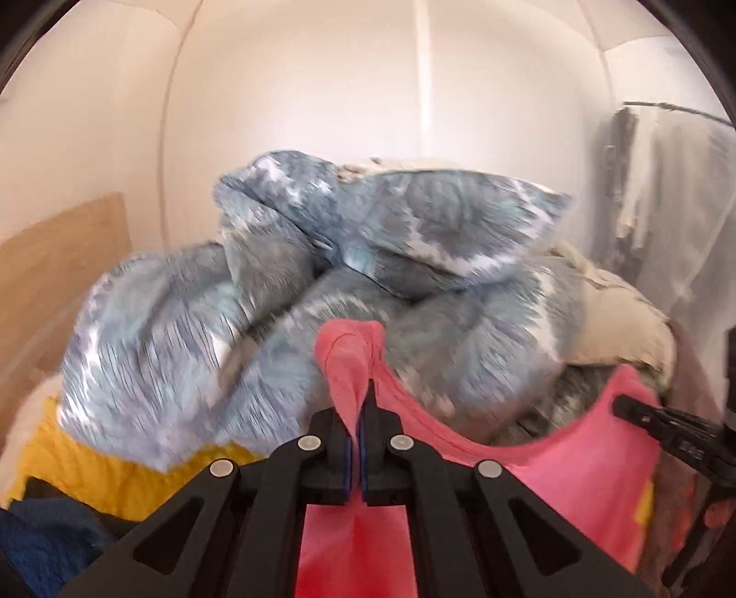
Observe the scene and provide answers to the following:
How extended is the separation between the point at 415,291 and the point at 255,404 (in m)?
0.188

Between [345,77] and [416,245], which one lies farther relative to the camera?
[345,77]

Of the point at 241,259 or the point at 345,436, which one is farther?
the point at 241,259

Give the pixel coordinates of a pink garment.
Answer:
[593, 473]

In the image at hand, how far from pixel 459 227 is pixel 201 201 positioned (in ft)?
2.885

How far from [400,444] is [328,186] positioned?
0.318 meters

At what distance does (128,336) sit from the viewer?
145mm

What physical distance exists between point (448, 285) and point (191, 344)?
235 mm

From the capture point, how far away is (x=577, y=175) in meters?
0.795

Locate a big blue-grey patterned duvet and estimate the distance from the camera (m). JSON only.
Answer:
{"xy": [284, 294], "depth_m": 0.235}

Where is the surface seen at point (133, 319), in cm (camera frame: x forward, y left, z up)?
(14.9, 15.5, -0.5)

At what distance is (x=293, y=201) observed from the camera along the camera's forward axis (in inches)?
13.51

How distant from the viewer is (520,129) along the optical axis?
68.0 cm

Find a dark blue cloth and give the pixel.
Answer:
(50, 543)

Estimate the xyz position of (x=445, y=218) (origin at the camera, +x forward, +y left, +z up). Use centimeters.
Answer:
(23.3, -7.8, 8.5)

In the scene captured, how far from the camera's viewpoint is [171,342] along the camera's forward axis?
0.527ft

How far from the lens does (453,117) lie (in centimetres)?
64.9

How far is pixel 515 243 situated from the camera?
22.1 centimetres

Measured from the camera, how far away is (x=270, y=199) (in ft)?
1.074
